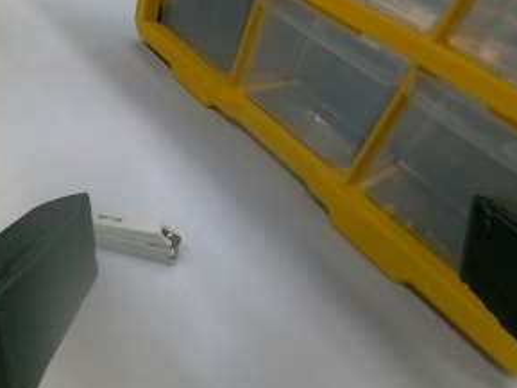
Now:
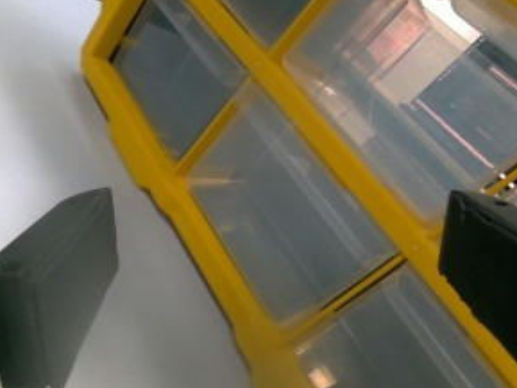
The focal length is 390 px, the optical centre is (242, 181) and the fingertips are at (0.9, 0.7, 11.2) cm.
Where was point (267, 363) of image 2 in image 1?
[339, 199]
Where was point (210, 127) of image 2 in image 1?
[246, 35]
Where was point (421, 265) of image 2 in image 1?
[431, 64]
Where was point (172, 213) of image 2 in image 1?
[238, 116]
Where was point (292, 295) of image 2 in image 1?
[344, 143]
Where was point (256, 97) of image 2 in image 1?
out of view
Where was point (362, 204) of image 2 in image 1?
[376, 40]
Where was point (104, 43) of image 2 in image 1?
[150, 8]
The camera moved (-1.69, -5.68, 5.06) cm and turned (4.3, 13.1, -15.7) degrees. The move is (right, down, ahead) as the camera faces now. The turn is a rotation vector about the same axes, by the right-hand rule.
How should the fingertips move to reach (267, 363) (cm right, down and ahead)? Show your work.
Same point in image 1: (339, 199)
Lens distortion: small
Corrected for the turn = (339, 199) rotated by (-4.3, -13.1, 15.7) degrees = (237, 240)
Parallax in y = 240 - 363 = -123 px
Pixels from centre = 240 - 181 = 59 px
Depth = (focal length · move down - pixels from centre · move ahead) / parallax = (390 · (-5.68) - 59 · 5.06) / (-123) = (-2215.2 - 298.54) / (-123) = -2513.74 / (-123) = 20.4 cm
Right of the camera = (x - centre x) · depth / focal length = (267 - 242) · 20.4 / 390 = 1.3 cm
Down from the camera = (y - centre y) · depth / focal length = (363 - 181) · 20.4 / 390 = 9.5 cm
Offset = (right, down, depth) - fingertips = (1.3, 9.5, 20.4) - (0.9, 0.7, 11.2) = (0.4, 8.8, 9.2) cm
Between the fingers? no
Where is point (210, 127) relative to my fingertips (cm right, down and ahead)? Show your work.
Same point in image 1: (246, 35)
Lens distortion: small
Corrected for the turn = (246, 35) rotated by (-4.3, -13.1, 15.7) degrees = (193, 60)
Parallax in y = 60 - 127 = -67 px
Pixels from centre = 60 - 181 = -121 px
Depth = (focal length · move down - pixels from centre · move ahead) / parallax = (390 · (-5.68) - (-121) · 5.06) / (-67) = (-2215.2 - (-612.26)) / (-67) = -1602.94 / (-67) = 23.9 cm
Right of the camera = (x - centre x) · depth / focal length = (210 - 242) · 23.9 / 390 = -2.0 cm
Down from the camera = (y - centre y) · depth / focal length = (127 - 181) · 23.9 / 390 = -3.3 cm
Offset = (right, down, depth) - fingertips = (-2.0, -3.3, 23.9) - (0.9, 0.7, 11.2) = (-2.9, -4.0, 12.7) cm
Between the fingers? no
